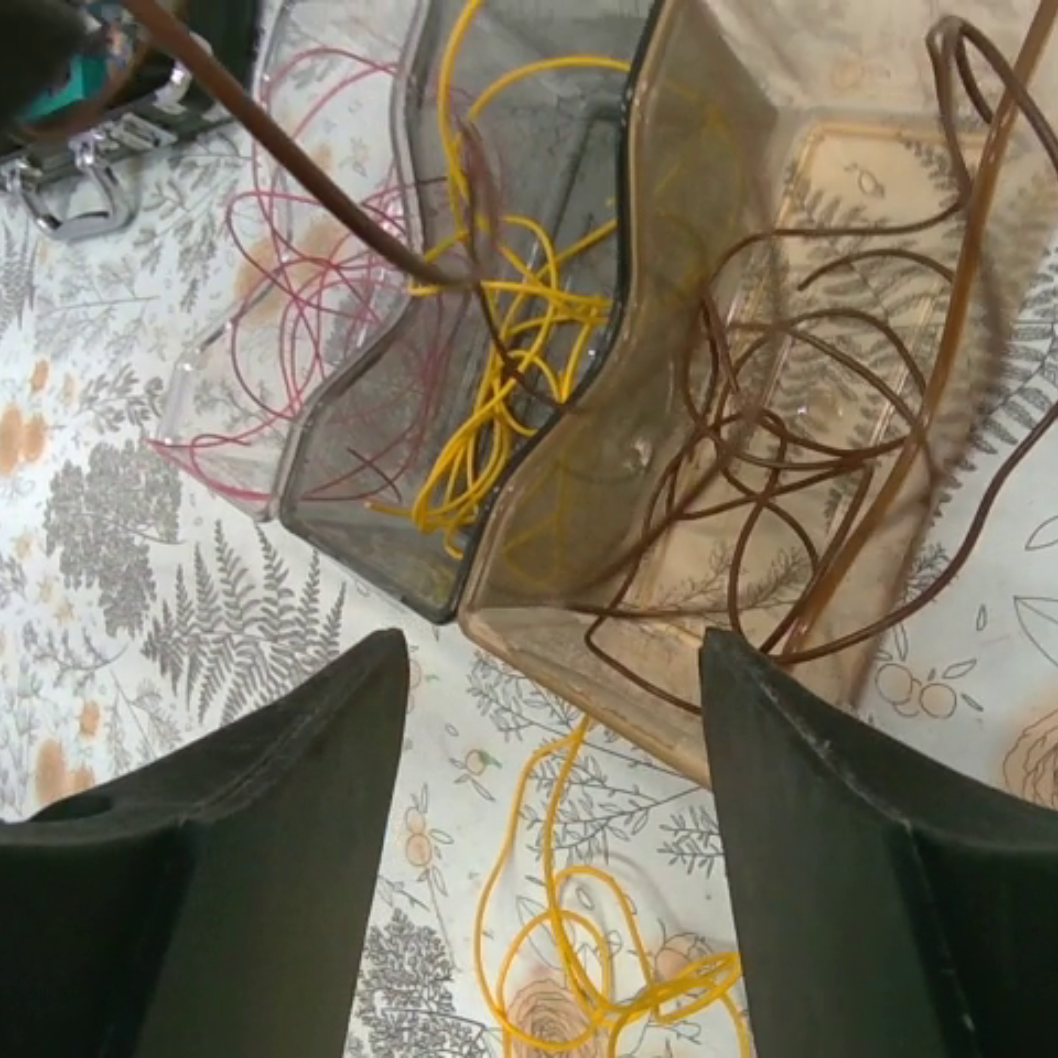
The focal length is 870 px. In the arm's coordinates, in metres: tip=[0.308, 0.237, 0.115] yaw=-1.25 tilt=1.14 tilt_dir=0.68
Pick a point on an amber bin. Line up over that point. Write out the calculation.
Amber bin: pixel (776, 111)
Going straight down, the gripper lands at: (786, 655)
Error right in the picture ≈ 0.007 m
Error up in the picture ≈ 0.146 m
Picture right, in the arm's axes = (cos(yaw), sin(yaw)) = (cos(-1.25), sin(-1.25)) = (0.315, -0.949)
Picture up, in the arm's axes = (-sin(yaw), cos(yaw)) = (0.949, 0.315)
Move = error right × picture right + error up × picture up = 0.007 × (0.315, -0.949) + 0.146 × (0.949, 0.315) = (0.141, 0.039) m
Goal = tip + move = (0.308, 0.237) + (0.141, 0.039) = (0.449, 0.276) m
Distance to move = √(0.141² + 0.039²) = 0.146 m
Lined up before moving (within 0.02 m)? 0.146 ≥ 0.02, so no
